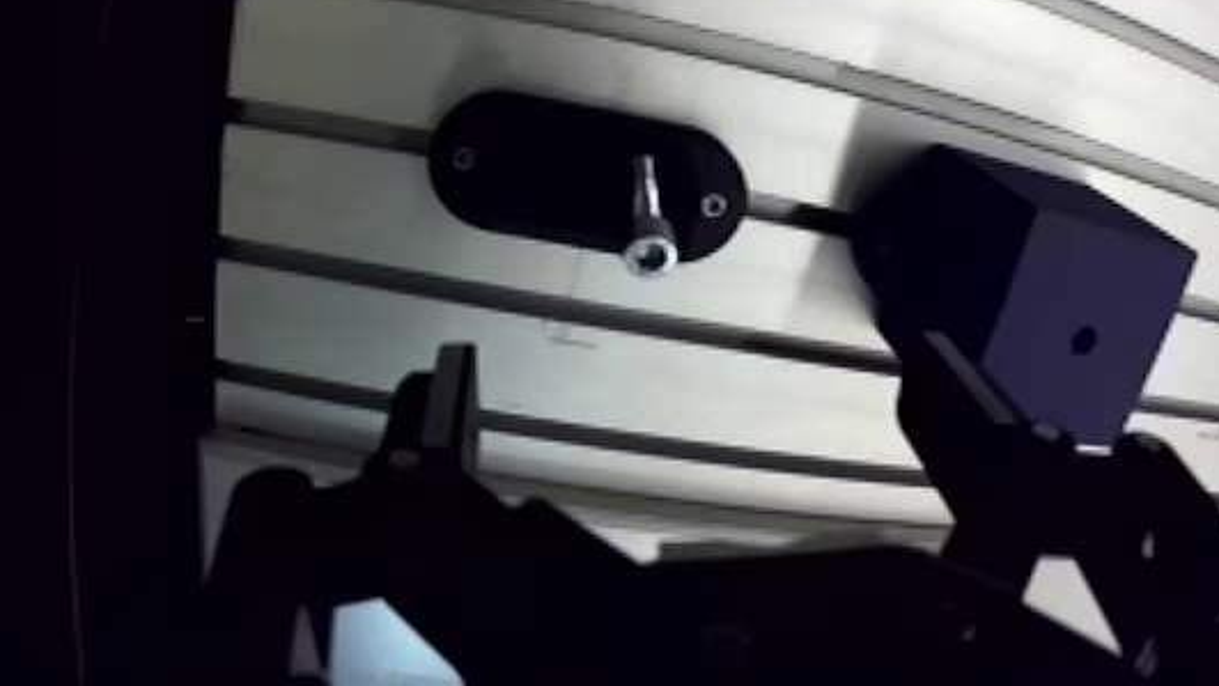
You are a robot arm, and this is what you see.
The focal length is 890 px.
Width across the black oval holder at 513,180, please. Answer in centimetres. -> 4.5 centimetres
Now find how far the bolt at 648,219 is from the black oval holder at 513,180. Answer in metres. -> 0.049 metres
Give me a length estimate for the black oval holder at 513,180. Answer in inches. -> 4.2 inches
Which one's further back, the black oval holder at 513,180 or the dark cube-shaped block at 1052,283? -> the black oval holder
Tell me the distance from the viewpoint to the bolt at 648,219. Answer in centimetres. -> 25.0 centimetres
